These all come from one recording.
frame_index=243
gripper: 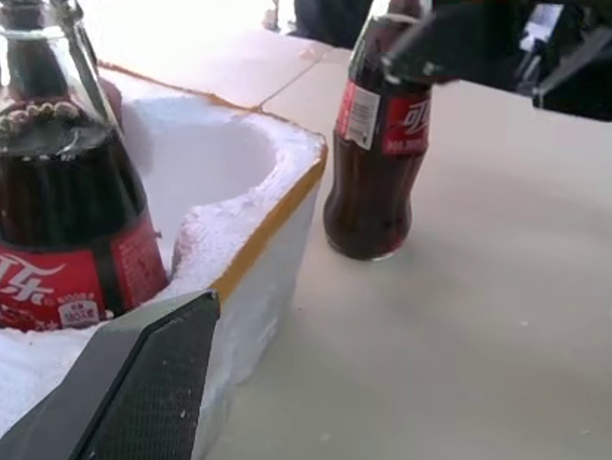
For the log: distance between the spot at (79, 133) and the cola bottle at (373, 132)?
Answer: around 0.18m
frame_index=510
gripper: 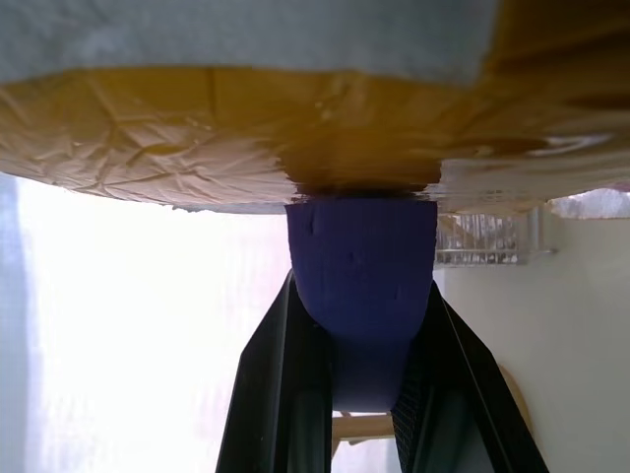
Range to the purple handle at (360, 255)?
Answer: around 0.06m
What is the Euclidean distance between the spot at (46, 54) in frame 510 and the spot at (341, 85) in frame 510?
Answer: around 0.03m
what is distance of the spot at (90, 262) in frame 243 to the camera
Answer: around 0.17m
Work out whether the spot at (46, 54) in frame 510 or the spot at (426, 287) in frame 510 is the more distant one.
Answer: the spot at (426, 287) in frame 510
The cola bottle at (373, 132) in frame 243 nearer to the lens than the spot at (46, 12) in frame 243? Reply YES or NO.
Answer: NO
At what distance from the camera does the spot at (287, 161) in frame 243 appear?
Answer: around 0.25m
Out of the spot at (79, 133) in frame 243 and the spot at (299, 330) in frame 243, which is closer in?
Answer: the spot at (79, 133) in frame 243
